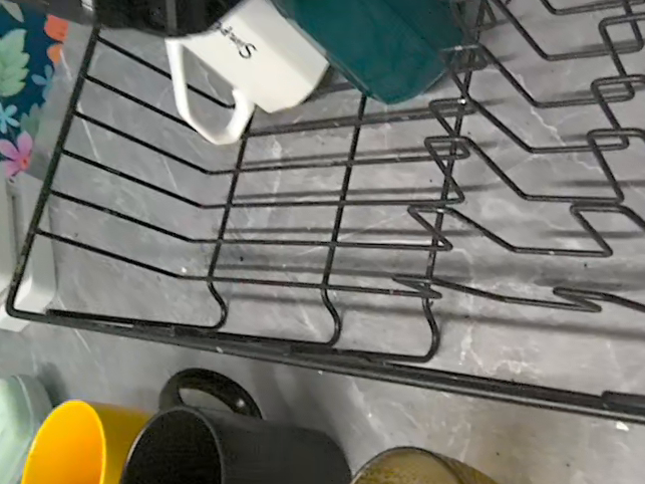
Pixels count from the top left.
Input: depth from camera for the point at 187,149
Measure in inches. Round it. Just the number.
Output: 23
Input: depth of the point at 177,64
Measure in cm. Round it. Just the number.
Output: 45
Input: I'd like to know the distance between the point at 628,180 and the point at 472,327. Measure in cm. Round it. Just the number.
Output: 11
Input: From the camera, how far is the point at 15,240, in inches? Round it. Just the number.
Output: 26
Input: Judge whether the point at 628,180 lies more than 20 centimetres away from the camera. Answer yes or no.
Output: yes
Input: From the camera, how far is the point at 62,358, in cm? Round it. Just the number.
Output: 62
